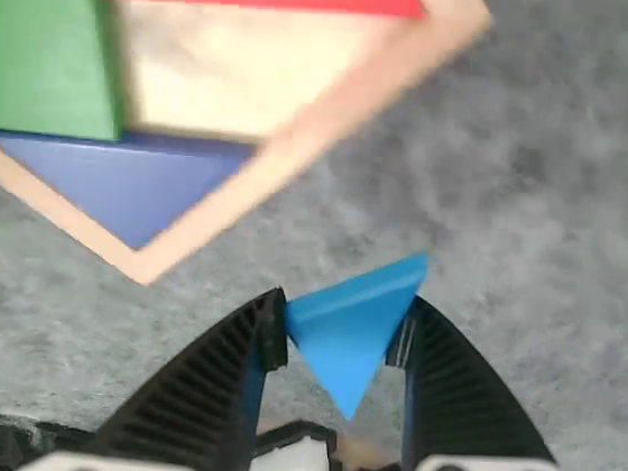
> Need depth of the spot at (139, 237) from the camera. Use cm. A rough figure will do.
approximately 15 centimeters
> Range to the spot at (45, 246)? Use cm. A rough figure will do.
approximately 16 centimeters
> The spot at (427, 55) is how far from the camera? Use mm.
approximately 112 millimeters
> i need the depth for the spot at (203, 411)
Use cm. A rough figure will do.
approximately 9 centimeters
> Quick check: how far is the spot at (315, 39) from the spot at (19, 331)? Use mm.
approximately 145 millimeters
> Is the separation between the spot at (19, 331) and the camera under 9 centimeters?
no
